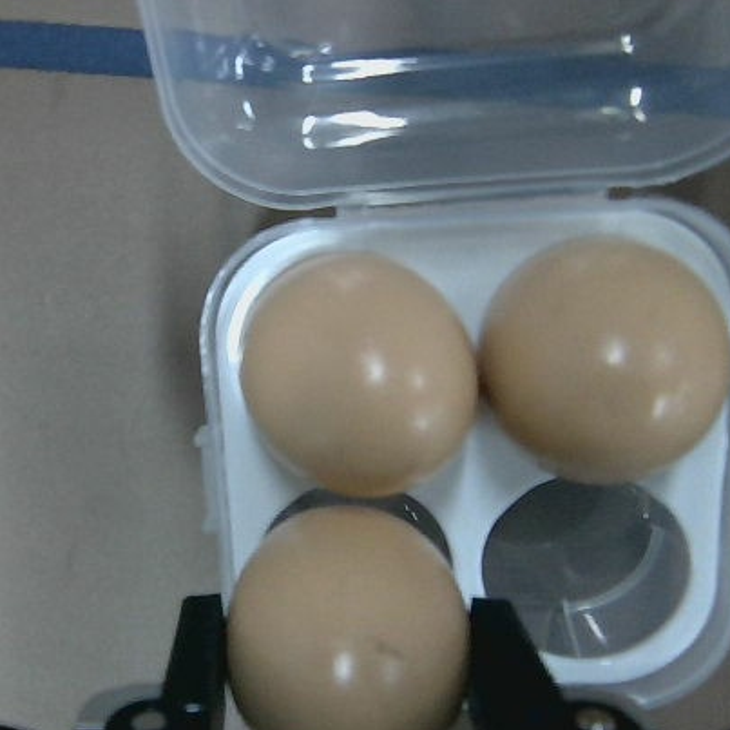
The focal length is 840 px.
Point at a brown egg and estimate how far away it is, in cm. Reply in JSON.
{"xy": [348, 645], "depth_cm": 12.7}
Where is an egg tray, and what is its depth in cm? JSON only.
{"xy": [694, 486], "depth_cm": 16.1}
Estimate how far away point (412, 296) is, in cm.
14.2
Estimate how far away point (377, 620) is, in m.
0.129
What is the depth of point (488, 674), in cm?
12.6
